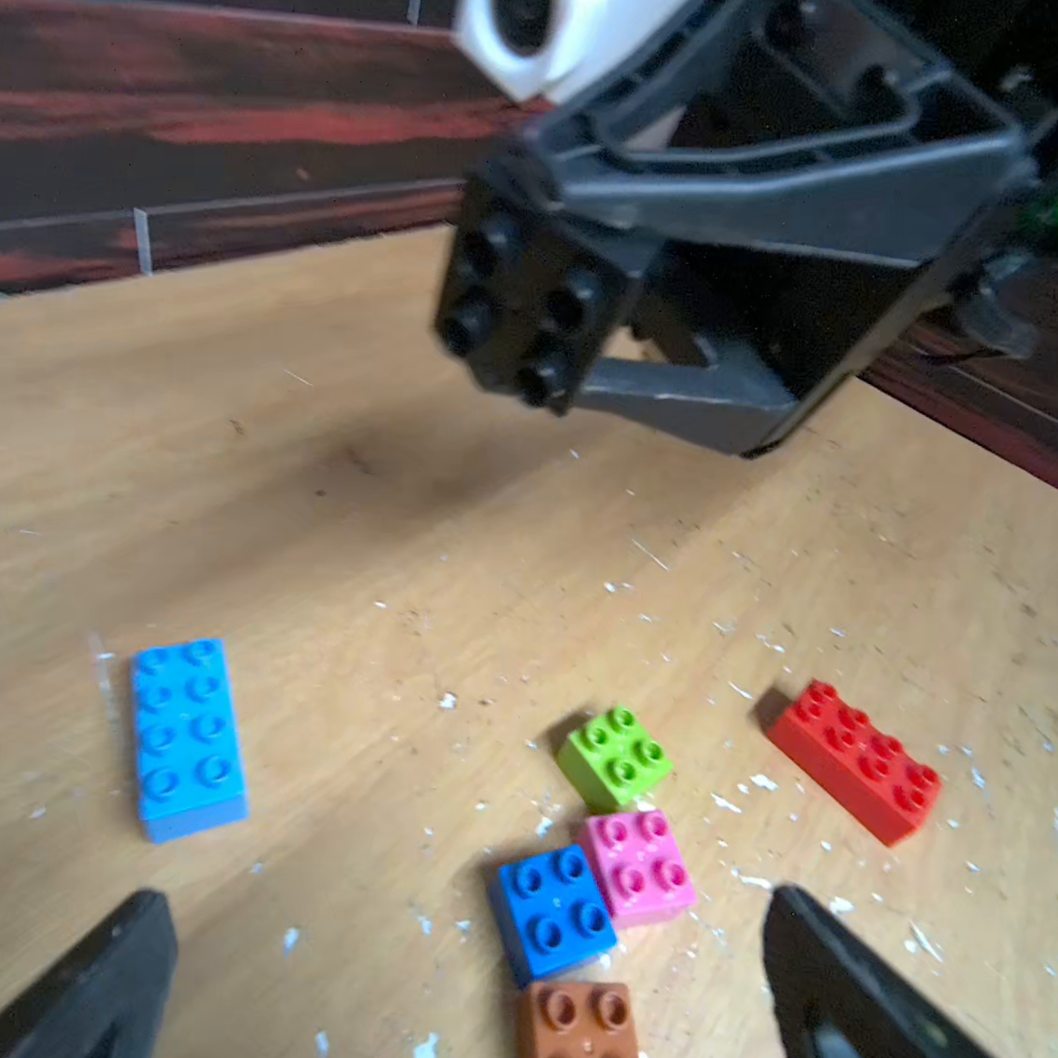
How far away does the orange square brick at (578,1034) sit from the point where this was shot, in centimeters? The orange square brick at (578,1034) sits about 18.3 cm away.
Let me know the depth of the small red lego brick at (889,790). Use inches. 10.4 in.
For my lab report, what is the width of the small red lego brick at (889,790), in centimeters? Somewhere near 3.5 cm.
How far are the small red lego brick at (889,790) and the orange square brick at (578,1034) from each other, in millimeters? Best guess: 171 mm.
